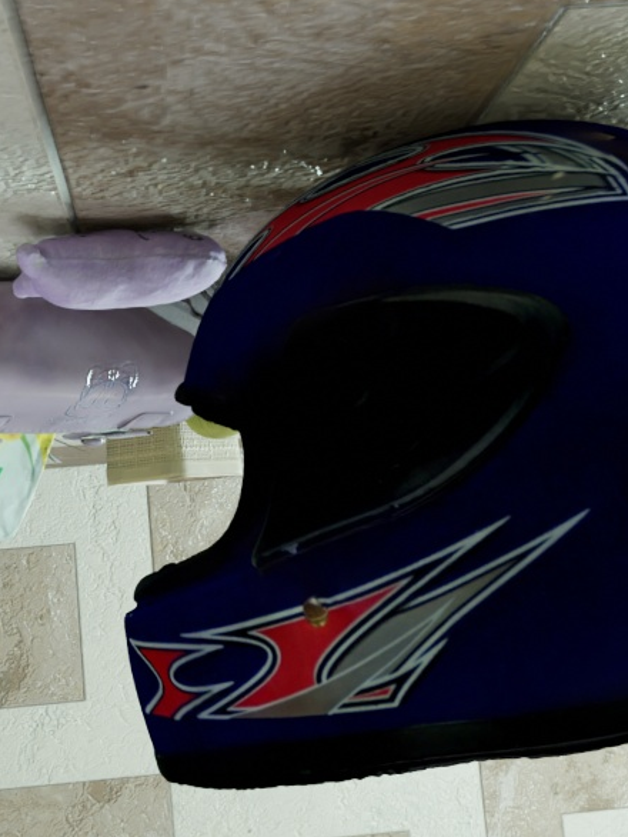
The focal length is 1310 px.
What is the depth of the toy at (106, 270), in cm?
65.3
